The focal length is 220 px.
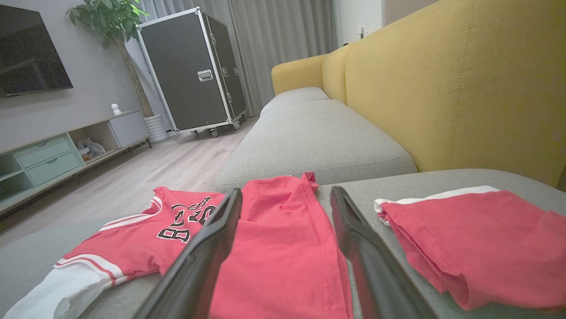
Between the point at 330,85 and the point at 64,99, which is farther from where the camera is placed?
the point at 64,99

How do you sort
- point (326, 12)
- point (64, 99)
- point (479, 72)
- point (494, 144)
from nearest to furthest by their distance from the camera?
point (479, 72) → point (494, 144) → point (64, 99) → point (326, 12)

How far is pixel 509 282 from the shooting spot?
0.457 ft

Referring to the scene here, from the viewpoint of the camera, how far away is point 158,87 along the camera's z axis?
2.36 metres

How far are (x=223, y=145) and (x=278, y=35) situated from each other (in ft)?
6.36

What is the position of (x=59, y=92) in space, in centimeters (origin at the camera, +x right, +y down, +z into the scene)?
(-222.0, -83.5, 205.4)

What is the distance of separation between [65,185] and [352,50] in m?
2.74

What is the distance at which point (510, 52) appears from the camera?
1.215ft

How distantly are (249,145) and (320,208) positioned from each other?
1.716 feet

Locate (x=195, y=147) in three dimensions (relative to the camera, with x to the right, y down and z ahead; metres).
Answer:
(-0.941, -0.316, 2.338)

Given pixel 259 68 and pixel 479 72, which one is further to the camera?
pixel 259 68

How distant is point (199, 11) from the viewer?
2062 mm

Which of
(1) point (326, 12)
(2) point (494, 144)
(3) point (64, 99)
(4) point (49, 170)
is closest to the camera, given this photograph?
(2) point (494, 144)

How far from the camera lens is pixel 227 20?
2.99 meters

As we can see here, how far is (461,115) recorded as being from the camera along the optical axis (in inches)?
17.33

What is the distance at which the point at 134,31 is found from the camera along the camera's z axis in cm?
242.4

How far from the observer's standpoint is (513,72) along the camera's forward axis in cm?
38.1

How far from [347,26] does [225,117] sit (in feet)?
5.39

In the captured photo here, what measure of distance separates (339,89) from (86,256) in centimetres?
157.0

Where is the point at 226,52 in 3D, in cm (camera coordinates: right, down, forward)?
(-70.5, -154.1, 268.8)

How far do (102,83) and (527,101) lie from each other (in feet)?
11.55

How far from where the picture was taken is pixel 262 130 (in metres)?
0.91

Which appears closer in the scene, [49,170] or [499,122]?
[499,122]
